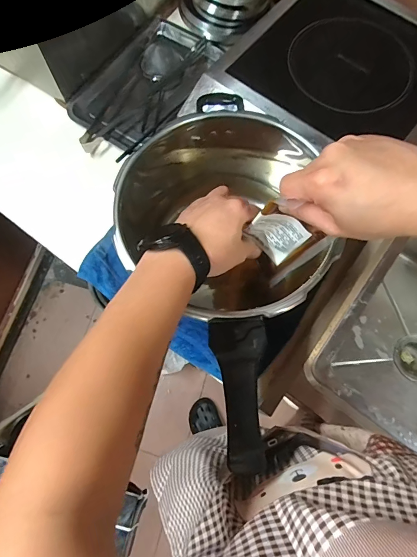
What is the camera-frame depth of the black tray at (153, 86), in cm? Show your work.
Opposite edges: (85, 151), (203, 37)
Actual size across the view ≈ 32.5 cm
Apparent size = √((203 - 85)² + (151 - 37)²) = 164 px
Focal length ≈ 360 px
Depth = focal length × actual size / apparent size = 360 × 32.5 / 164 = 71.3 cm
